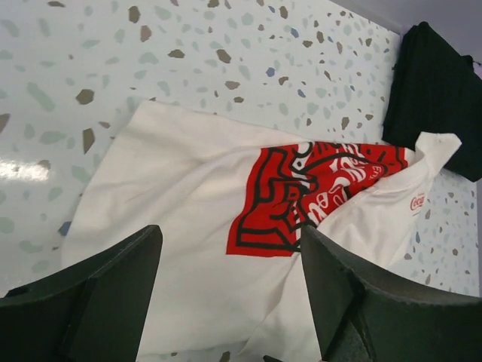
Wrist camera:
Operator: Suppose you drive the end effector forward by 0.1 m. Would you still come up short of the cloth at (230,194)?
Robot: Yes
